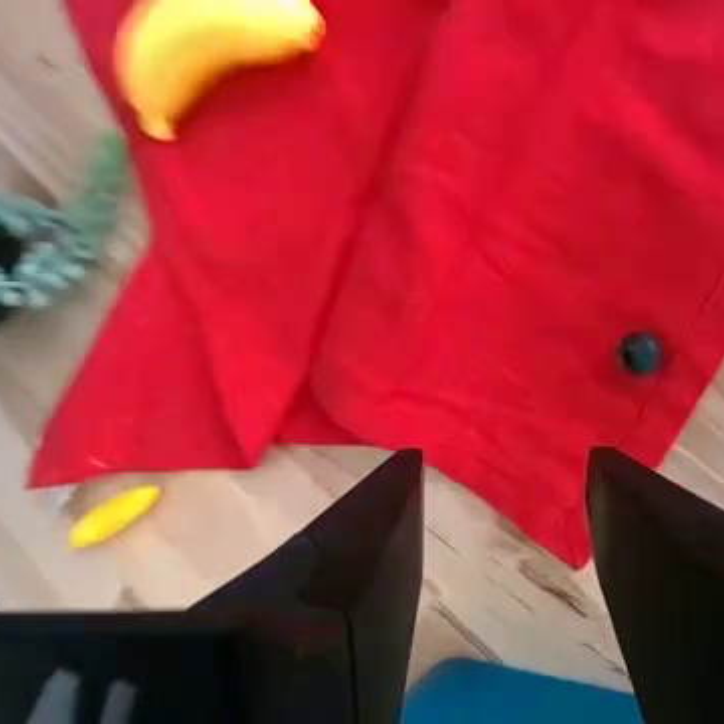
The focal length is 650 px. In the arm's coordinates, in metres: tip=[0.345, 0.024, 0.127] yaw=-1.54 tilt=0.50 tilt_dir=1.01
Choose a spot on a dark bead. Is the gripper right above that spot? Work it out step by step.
Dark bead: pixel (640, 356)
Where the gripper would land: (637, 387)
Gap right in the picture ≈ 0.001 m
Gap up in the picture ≈ 0.011 m
Picture right, in the arm's axes = (cos(yaw), sin(yaw)) = (cos(-1.54), sin(-1.54)) = (0.031, -1.000)
Picture up, in the arm's axes = (-sin(yaw), cos(yaw)) = (1.000, 0.031)
Move = gap right · picture right + gap up · picture up = 0.001 · (0.031, -1.000) + 0.011 · (1.000, 0.031) = (0.011, -0.001) m
New position = tip + move = (0.345, 0.024) + (0.011, -0.001) = (0.356, 0.023) m
Distance to move = √(0.011² + (-0.001)²) = 0.011 m
Lined up (within 0.02 m)? 0.011 < 0.02, so yes
